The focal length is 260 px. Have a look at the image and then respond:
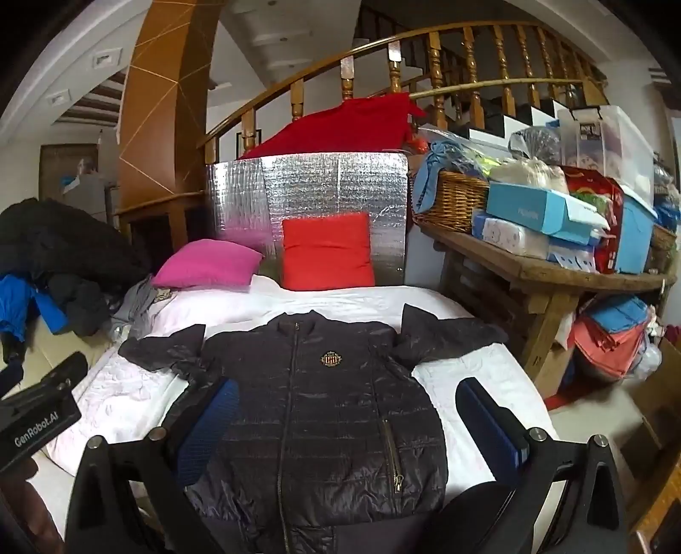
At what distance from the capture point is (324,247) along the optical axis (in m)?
0.821

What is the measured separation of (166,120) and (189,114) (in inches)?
5.28

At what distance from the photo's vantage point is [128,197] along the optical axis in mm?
785

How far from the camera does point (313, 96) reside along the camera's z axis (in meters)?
1.109

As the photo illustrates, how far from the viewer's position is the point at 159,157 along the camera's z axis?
0.760 metres

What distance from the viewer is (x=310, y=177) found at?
789 mm

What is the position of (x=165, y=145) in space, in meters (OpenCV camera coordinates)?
(-0.714, -0.606, 0.743)

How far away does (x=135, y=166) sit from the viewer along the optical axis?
0.773 m

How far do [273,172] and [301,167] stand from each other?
0.320 feet

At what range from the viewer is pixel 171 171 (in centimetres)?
78.0

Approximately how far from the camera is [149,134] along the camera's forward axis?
0.720 m

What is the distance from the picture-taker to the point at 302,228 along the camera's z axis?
813 millimetres

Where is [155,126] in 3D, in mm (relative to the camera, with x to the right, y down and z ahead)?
(-788, -714, 705)

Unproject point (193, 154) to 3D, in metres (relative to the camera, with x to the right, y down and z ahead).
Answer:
(-0.648, -0.613, 0.877)
